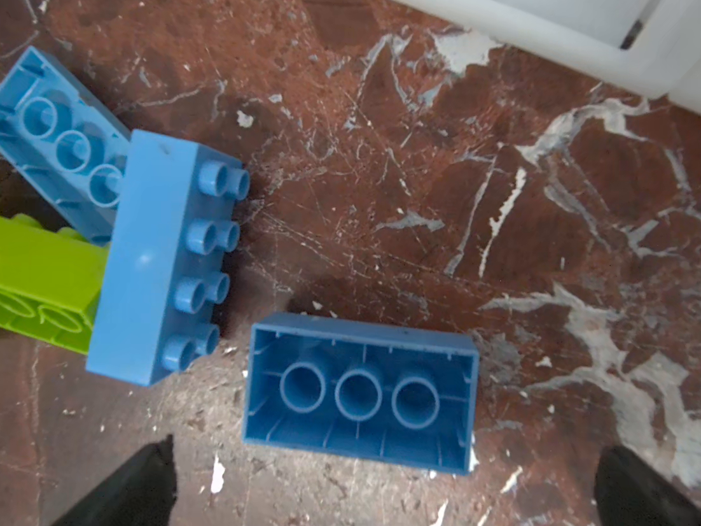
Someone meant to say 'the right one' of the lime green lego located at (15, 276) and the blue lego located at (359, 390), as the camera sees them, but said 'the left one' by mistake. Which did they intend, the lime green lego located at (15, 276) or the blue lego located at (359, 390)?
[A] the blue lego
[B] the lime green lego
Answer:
A
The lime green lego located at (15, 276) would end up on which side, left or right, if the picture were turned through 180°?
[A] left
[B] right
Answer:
B
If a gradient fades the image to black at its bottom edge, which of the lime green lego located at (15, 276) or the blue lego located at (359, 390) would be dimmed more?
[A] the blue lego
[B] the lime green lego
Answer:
A
